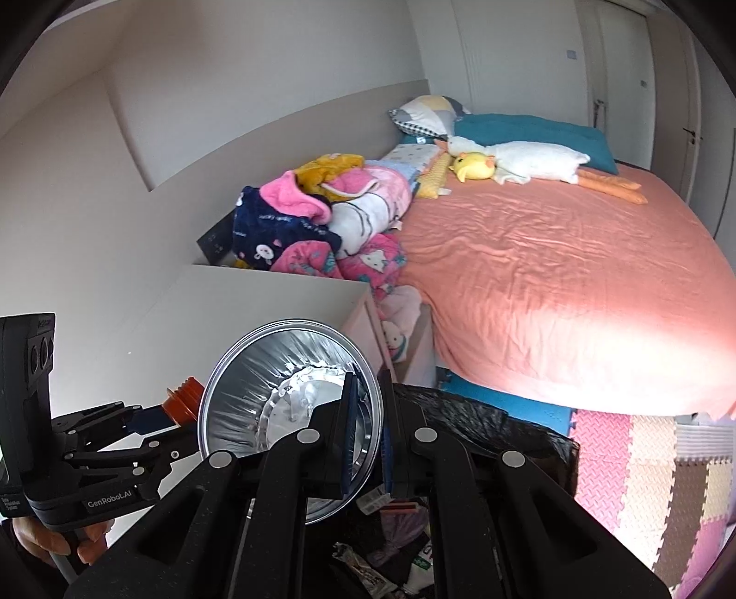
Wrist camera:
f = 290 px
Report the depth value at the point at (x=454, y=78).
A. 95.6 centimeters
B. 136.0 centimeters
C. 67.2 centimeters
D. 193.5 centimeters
D
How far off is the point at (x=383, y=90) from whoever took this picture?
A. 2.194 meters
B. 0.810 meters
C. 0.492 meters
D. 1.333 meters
D
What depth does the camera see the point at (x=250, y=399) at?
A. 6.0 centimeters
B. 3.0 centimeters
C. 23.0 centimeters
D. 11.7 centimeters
D
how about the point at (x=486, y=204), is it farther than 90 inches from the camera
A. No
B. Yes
A
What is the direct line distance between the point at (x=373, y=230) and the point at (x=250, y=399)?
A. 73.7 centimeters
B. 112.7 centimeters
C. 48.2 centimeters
A
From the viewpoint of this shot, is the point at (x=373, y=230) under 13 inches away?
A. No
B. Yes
A
